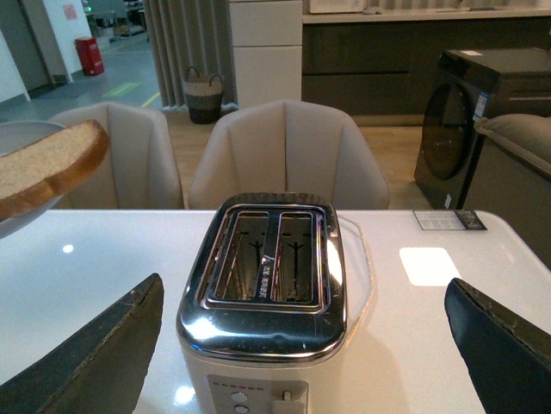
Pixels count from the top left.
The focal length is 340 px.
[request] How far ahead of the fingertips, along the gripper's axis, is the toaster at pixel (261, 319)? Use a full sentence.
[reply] The remaining forward travel before the fingers are even with the toaster at pixel (261, 319) is 12.6 cm.
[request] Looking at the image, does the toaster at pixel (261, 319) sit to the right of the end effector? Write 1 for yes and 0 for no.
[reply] 0
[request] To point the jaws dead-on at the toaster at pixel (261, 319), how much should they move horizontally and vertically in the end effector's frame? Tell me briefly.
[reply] Move 2.0 cm to the left and 15.1 cm down.
